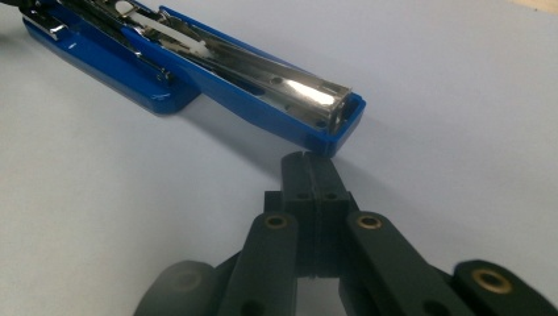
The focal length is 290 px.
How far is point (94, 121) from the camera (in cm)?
14.2
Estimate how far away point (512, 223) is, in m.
0.114
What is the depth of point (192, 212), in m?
0.116
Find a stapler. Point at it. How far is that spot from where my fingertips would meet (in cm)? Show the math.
Where the fingertips would meet: pixel (301, 174), depth ≈ 11.2 cm
Stapler: pixel (155, 54), depth ≈ 12.7 cm
Forward = object depth − fingertip depth = 12.7 − 11.2 = 1.5 cm
Right of the fingertips ≈ -6.3 cm
Down from the fingertips ≈ -5.2 cm
Total distance = √(forward² + right² + down²) = √(1.5² + (-6.3)² + (-5.2)²) = 8.3 cm
